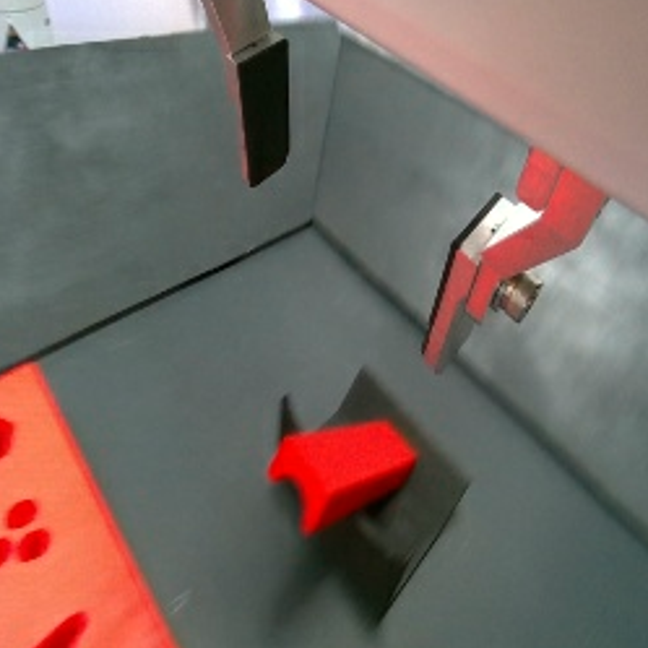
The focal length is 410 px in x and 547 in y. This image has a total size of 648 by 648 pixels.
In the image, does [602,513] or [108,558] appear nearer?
[108,558]

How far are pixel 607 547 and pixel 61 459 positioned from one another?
442 mm

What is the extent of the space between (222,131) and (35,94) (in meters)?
0.19

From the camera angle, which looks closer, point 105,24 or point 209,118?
point 209,118

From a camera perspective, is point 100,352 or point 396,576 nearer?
point 396,576

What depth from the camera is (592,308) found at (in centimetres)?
41.0

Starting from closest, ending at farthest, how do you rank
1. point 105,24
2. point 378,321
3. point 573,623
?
1. point 573,623
2. point 378,321
3. point 105,24

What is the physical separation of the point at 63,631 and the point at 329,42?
1.973 ft

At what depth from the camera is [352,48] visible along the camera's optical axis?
59.9 cm

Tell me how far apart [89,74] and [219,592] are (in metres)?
0.40

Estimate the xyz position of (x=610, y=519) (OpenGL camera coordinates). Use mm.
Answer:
(261, -133, -371)

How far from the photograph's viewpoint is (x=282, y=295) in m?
0.48

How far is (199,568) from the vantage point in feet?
0.97

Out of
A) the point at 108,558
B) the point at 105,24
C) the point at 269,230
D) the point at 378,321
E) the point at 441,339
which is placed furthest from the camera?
the point at 105,24

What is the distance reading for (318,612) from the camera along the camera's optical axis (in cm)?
29.0

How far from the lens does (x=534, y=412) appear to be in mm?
413

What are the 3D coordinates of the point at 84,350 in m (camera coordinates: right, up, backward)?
(-0.235, -0.019, -0.394)

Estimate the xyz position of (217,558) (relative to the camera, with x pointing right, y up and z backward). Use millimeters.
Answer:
(-80, -131, -302)

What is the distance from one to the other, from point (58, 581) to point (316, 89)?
1.723 feet

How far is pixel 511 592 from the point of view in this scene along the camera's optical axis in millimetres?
319

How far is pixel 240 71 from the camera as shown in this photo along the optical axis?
0.13 meters

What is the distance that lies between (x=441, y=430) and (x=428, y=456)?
0.209 ft

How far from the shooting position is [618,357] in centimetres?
39.4
